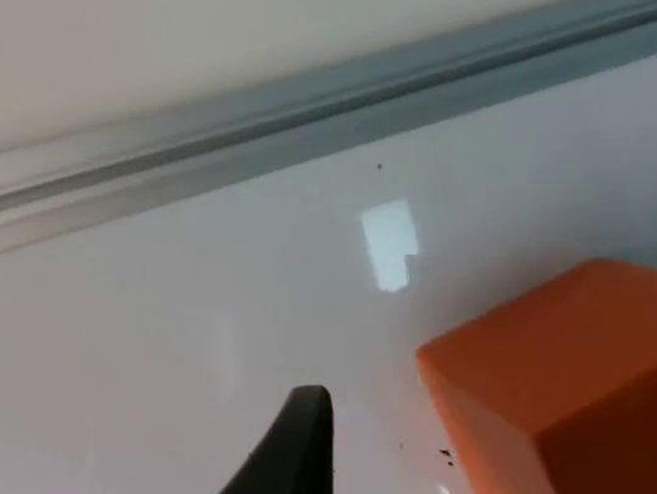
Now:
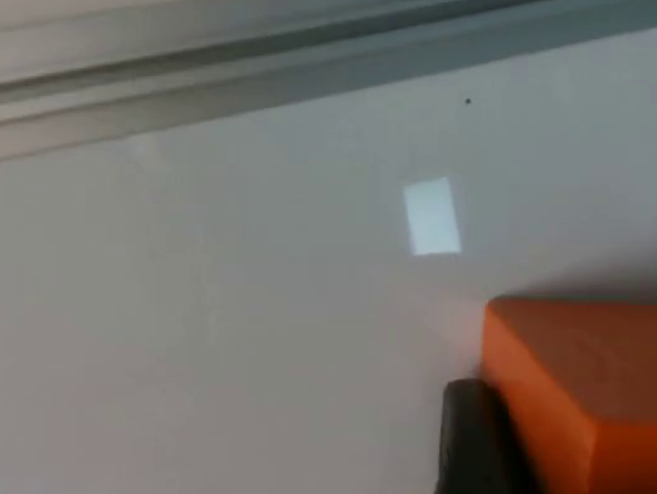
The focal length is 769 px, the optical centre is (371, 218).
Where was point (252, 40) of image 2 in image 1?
[209, 138]
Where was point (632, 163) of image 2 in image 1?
[513, 203]
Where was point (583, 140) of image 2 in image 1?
[473, 189]
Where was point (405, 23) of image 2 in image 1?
[326, 114]
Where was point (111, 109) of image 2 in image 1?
[104, 200]
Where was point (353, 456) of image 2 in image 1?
hidden
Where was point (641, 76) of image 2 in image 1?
[512, 137]
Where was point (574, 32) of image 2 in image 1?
[457, 108]
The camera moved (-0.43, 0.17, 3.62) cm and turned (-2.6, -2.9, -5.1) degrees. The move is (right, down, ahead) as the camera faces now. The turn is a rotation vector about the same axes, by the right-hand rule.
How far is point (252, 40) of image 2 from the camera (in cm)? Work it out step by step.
Same point in image 1: (209, 138)
Lens distortion: small
Corrected for the turn = (209, 138) rotated by (2.6, 2.9, 5.1) degrees = (258, 91)
Parallax in y = 91 − 40 = 51 px
Pixels from centre = 91 − 218 = -127 px
Depth = (focal length × move down − pixels from centre × move ahead) ÷ parallax = (769 × 0.17 − (-127) × 3.62) ÷ 51 = (130.73 − (-459.74)) ÷ 51 = 590.47 ÷ 51 = 11.6 cm
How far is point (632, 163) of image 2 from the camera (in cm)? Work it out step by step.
Same point in image 1: (513, 203)
Lens distortion: small
Corrected for the turn = (513, 203) rotated by (2.6, 2.9, 5.1) degrees = (556, 182)
Parallax in x = 556 − 632 = -76 px
Pixels from centre = 556 − 371 = 185 px
Depth = (focal length × move right − pixels from centre × move ahead) ÷ parallax = (769 × (-0.43) − 185 × 3.62) ÷ (-76) = (-330.67 − 669.7) ÷ (-76) = -1000.37 ÷ (-76) = 13.2 cm
